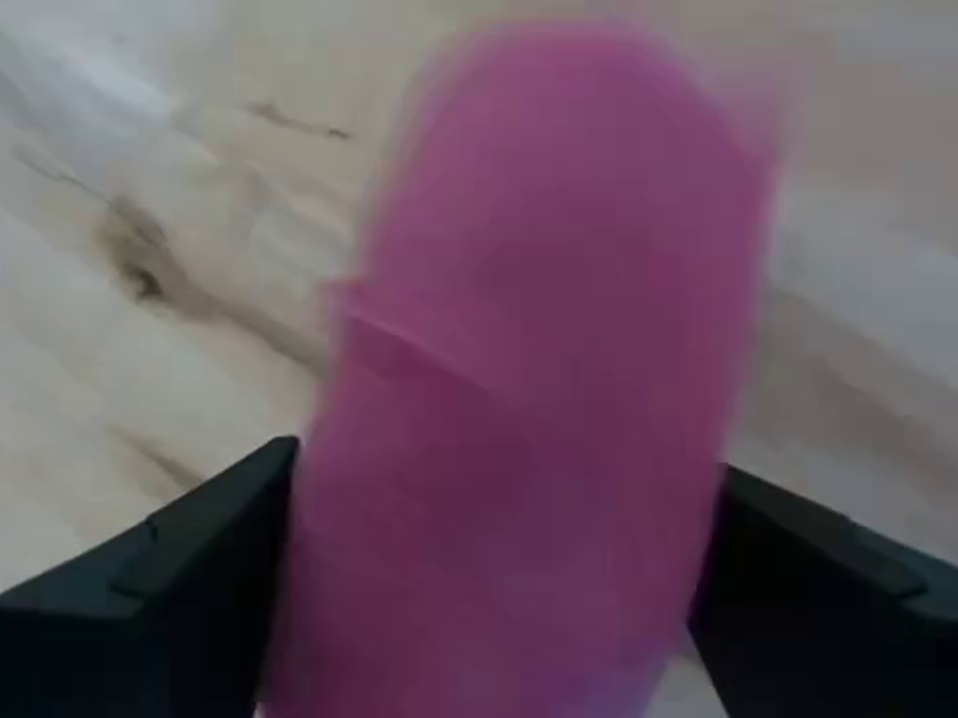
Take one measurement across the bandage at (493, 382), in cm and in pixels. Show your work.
Actual size ≈ 6.0 cm
Edges: (335, 351), (725, 429)
Apparent size = √((725 − 335)² + (429 − 351)²) = 398 px
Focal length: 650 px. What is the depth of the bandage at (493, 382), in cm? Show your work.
Depth = focal length × actual size ÷ apparent size = 650 × 6.0 ÷ 398 = 9.8 cm
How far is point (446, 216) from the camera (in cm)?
10.0
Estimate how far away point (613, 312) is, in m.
0.093
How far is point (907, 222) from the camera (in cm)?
11.0
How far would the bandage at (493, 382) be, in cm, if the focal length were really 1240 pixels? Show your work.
Depth = focal length × actual size ÷ apparent size = 1240 × 6.0 ÷ 398 = 18.7 cm
